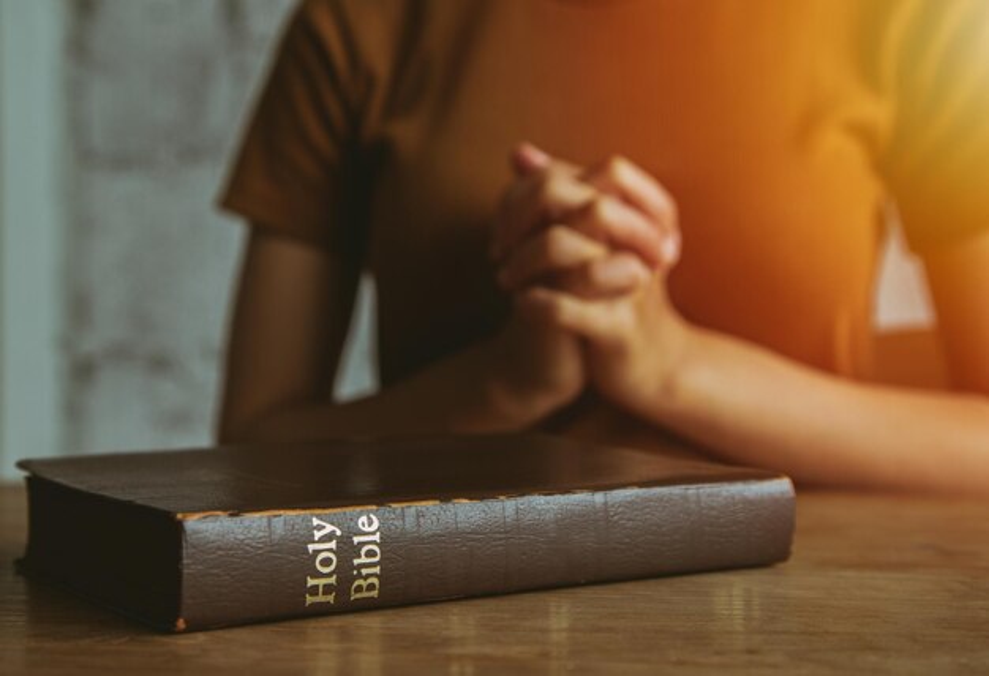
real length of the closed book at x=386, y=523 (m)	0.230
